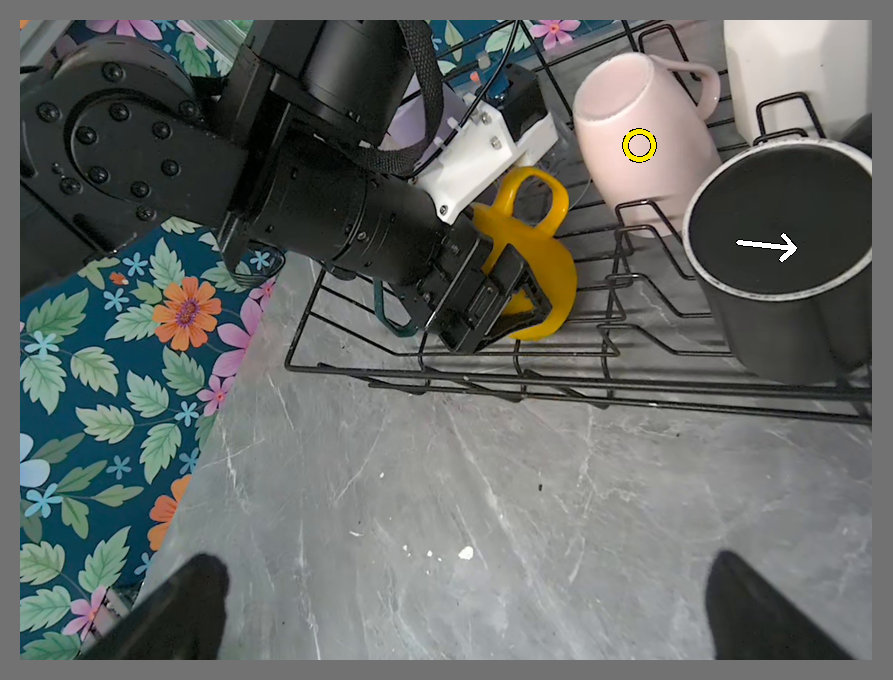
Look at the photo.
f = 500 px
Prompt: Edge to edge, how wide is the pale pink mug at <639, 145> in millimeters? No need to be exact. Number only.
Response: 88

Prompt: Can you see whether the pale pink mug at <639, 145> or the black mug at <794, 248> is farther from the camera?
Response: pale pink mug

